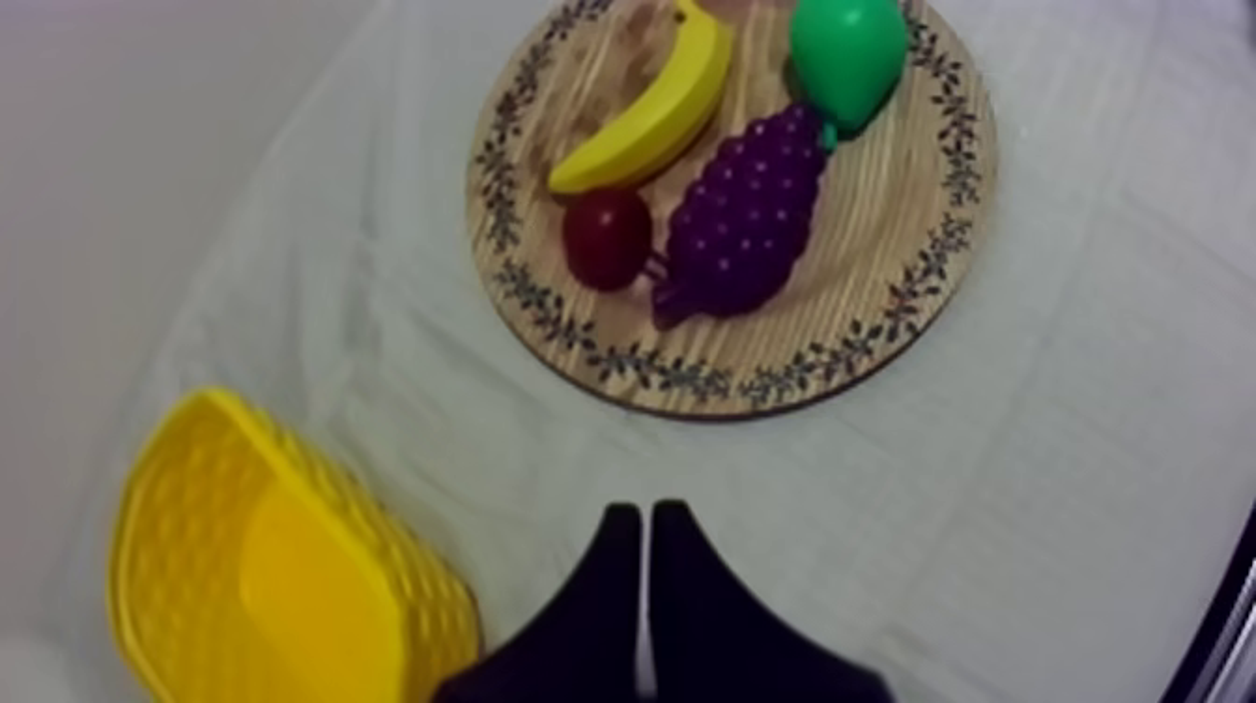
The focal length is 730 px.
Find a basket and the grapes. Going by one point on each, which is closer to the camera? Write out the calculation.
Basket: at (262, 578), depth: about 44.5 cm
Grapes: at (748, 214), depth: about 37.3 cm
Depths: 37.3 < 44.5
Closer to the camera: grapes
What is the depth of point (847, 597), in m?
0.345
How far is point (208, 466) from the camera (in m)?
0.399
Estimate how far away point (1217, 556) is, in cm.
27.6
